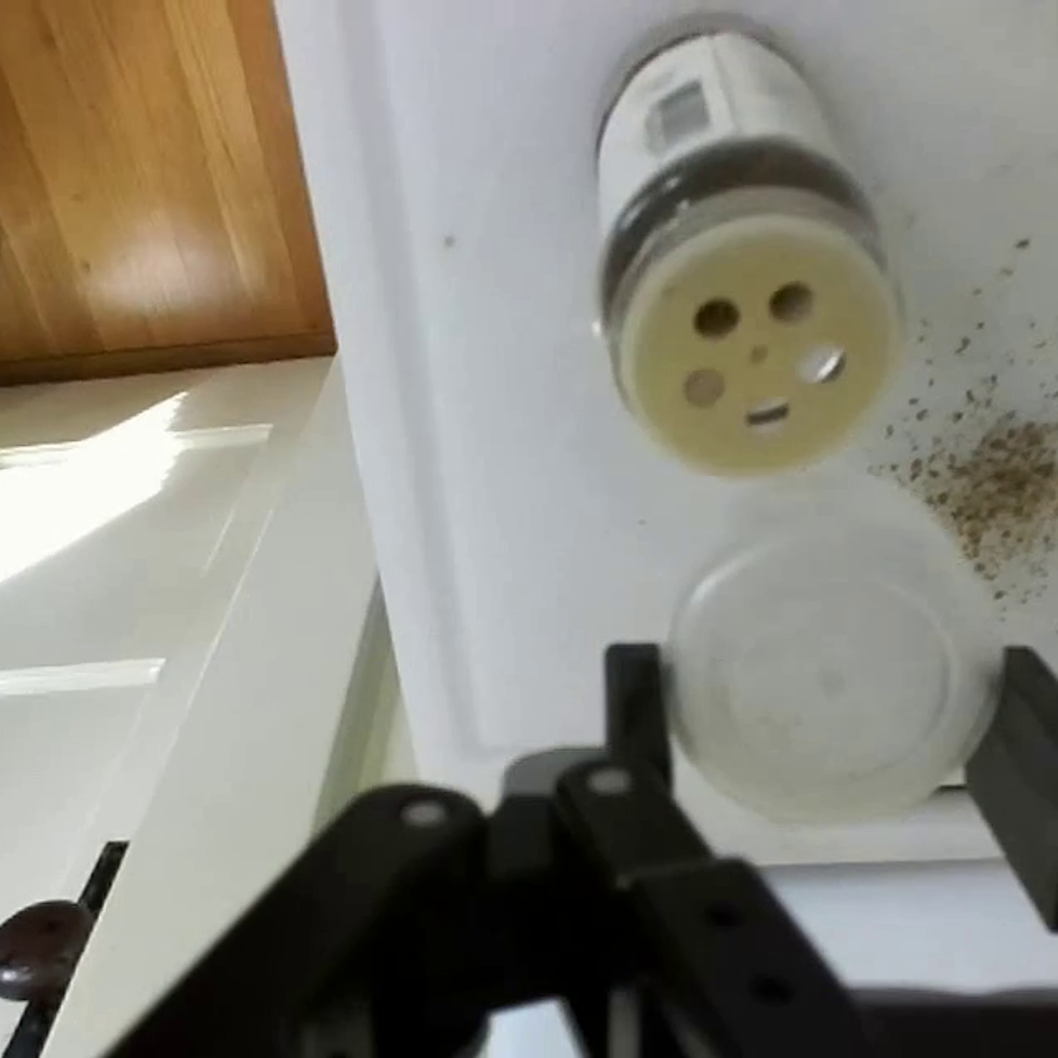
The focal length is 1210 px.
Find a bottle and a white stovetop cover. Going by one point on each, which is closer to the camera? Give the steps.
Bottle: pixel (749, 217), depth ≈ 16.2 cm
White stovetop cover: pixel (509, 546), depth ≈ 31.6 cm
Depths: 16.2 < 31.6
Answer: bottle
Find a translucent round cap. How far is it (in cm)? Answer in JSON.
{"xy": [832, 703], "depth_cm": 15.5}
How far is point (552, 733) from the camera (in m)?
0.36
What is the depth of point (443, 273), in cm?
27.3
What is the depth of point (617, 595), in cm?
32.5
